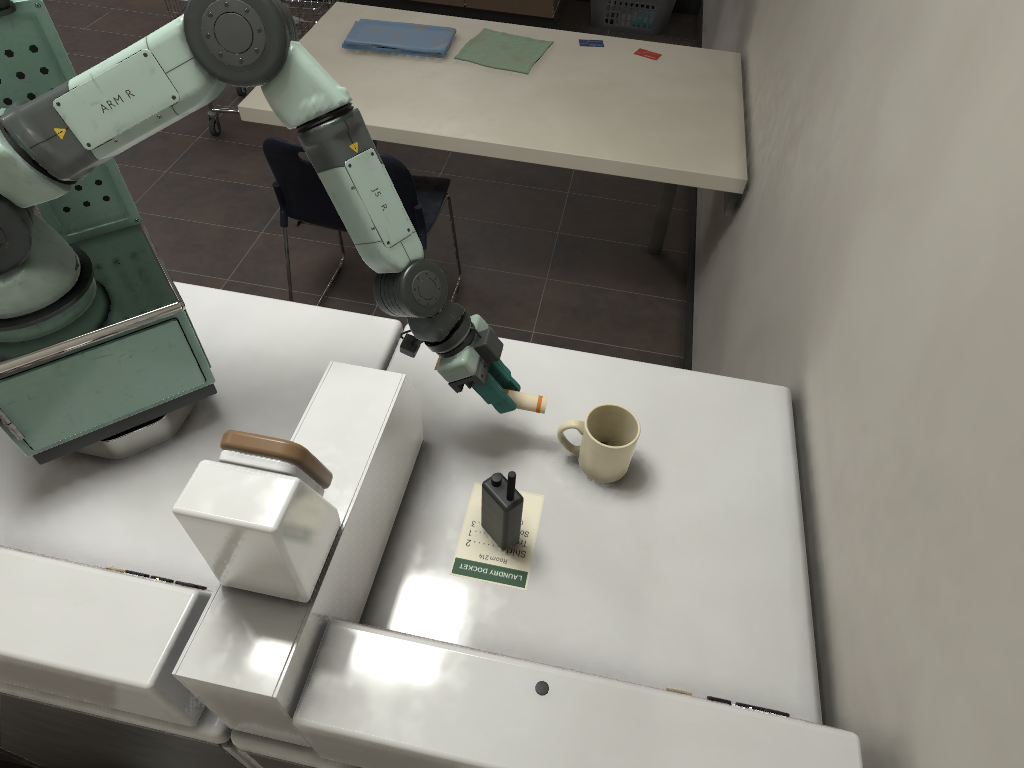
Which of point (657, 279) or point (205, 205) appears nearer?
point (657, 279)

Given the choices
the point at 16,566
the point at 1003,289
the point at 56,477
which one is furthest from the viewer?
the point at 56,477

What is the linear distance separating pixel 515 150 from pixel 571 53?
635 millimetres

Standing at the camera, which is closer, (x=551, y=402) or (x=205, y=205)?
(x=551, y=402)

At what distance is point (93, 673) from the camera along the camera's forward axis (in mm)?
663

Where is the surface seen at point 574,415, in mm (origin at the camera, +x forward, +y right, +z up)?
(1082, 100, -51)

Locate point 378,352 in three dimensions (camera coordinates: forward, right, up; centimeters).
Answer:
(115.3, -22.8, 5.4)

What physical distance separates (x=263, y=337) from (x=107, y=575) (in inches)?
20.65

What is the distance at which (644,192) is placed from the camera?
3.115m

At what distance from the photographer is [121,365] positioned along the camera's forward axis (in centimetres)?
88.0

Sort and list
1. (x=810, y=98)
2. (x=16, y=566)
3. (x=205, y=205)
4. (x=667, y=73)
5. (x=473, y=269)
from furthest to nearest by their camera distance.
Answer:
(x=205, y=205) > (x=473, y=269) > (x=667, y=73) > (x=810, y=98) > (x=16, y=566)

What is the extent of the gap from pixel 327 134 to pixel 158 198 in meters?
2.624

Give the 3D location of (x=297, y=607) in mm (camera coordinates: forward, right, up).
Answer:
(664, -211, -220)

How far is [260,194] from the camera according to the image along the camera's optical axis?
297.9cm

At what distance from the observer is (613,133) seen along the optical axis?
1.971 metres

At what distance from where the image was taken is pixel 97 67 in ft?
2.245

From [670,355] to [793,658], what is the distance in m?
1.680

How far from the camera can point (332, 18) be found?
7.884 feet

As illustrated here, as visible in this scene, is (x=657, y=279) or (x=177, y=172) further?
(x=177, y=172)

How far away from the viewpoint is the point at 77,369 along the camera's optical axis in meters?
0.848

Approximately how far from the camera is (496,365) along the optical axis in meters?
0.957

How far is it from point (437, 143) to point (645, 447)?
4.172ft

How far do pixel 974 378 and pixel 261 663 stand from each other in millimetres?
727
